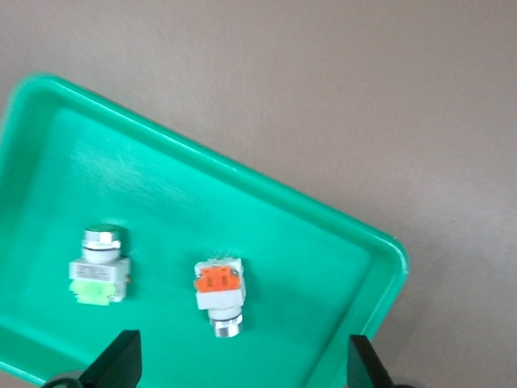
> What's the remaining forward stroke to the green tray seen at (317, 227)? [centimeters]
14.1cm or so.
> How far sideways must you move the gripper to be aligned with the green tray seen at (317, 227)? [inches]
My estimate is 2.1in right.
